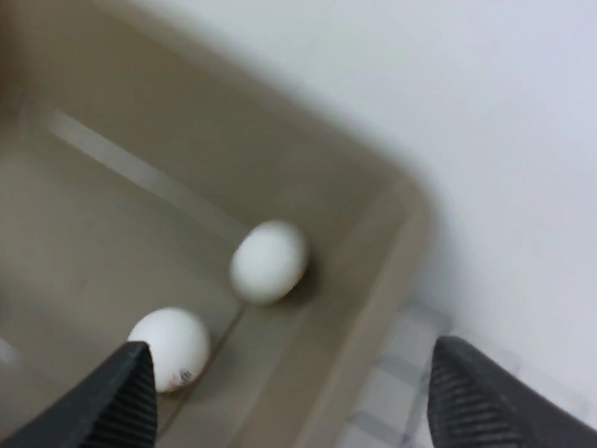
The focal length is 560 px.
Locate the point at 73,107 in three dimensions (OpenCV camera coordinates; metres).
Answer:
(-0.135, -0.070, 0.336)

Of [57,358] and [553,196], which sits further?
[553,196]

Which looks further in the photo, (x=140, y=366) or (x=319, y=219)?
(x=319, y=219)

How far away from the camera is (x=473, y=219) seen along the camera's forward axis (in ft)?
1.033

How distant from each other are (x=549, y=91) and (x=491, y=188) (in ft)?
0.203

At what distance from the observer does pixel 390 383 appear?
296 mm

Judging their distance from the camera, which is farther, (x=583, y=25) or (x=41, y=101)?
(x=41, y=101)

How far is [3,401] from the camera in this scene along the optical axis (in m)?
0.242

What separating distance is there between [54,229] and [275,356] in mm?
134

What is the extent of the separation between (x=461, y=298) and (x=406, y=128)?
0.120 meters

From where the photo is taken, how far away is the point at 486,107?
26.8 cm

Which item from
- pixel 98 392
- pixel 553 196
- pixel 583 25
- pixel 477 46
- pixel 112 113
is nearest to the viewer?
pixel 98 392

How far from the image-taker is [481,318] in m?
0.359

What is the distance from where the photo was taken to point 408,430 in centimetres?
28.6

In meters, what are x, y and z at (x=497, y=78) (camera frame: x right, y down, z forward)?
(0.088, -0.065, 0.256)

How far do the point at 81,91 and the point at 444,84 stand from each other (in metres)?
0.207

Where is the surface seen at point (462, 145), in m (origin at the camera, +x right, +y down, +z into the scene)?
(0.082, -0.039, 0.288)

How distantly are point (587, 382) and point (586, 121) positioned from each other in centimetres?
18.0

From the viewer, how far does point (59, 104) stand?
33.5cm

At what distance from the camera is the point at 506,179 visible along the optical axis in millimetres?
288

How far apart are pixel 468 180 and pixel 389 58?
76 mm

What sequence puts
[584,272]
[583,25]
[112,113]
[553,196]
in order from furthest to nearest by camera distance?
[112,113]
[584,272]
[553,196]
[583,25]

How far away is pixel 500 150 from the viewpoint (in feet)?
0.918
